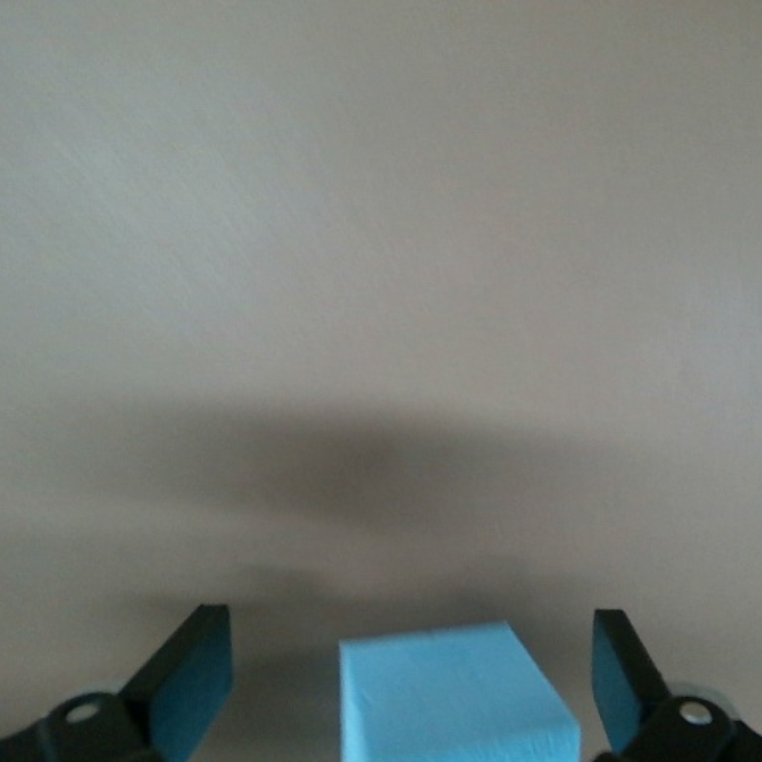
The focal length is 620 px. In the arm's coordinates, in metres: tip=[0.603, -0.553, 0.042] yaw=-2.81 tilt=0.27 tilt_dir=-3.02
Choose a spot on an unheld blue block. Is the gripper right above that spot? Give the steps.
Unheld blue block: at (457, 694)
Spot straight below the gripper: (392, 569)
Gap right in the image ~ 0.008 m
Gap up in the image ~ -0.014 m
Image right, in the arm's axes = (cos(yaw), sin(yaw)) = (cos(-2.81), sin(-2.81)) = (-0.946, -0.326)
Image up, in the arm's axes = (-sin(yaw), cos(yaw)) = (0.326, -0.946)
Move = gap right * image right + gap up * image up = 0.008 * (-0.946, -0.326) + (-0.014) * (0.326, -0.946) = (-0.012, 0.011) m
New position = tip + move = (0.603, -0.553) + (-0.012, 0.011) = (0.591, -0.542) m
Distance to move = sqrt((-0.012)**2 + 0.011**2) = 0.016 m
Lined up (within 0.02 m)? 0.016 < 0.02, so yes
